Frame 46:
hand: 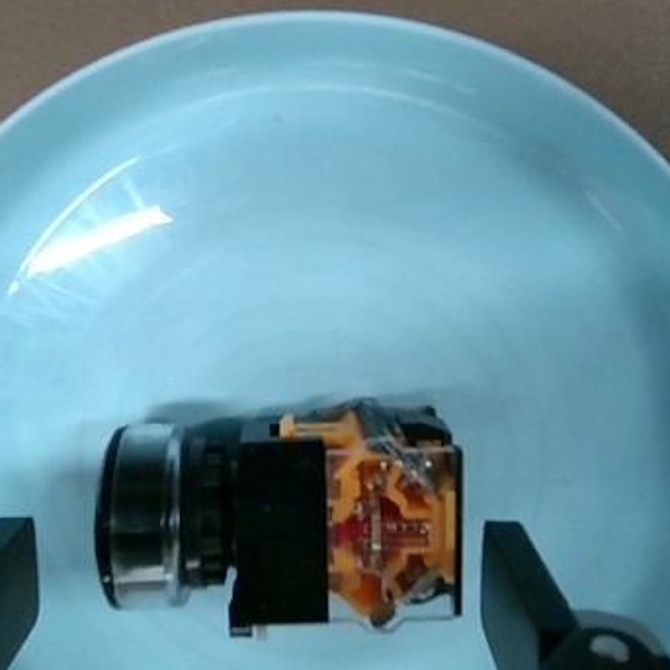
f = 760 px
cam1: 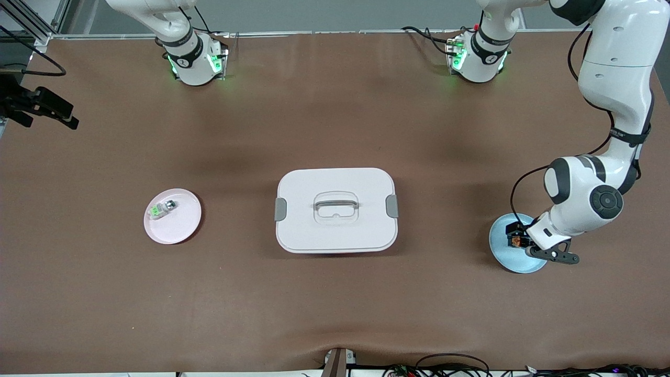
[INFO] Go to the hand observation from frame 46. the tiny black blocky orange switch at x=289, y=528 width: 3.8cm.
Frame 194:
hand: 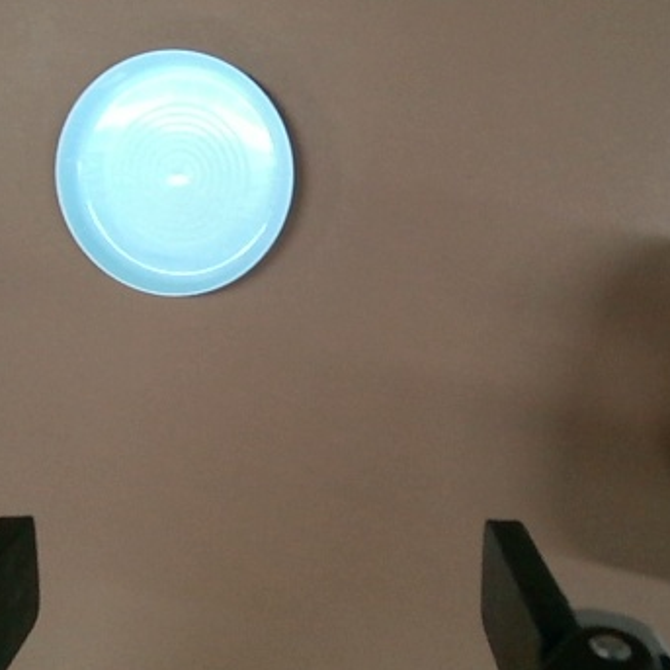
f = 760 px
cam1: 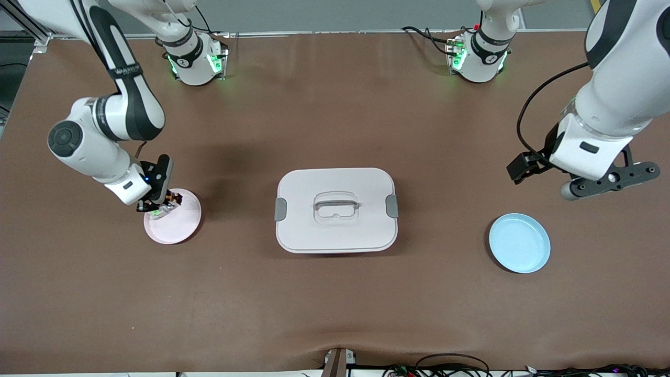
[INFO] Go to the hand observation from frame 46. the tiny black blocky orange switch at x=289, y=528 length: 6.7cm.
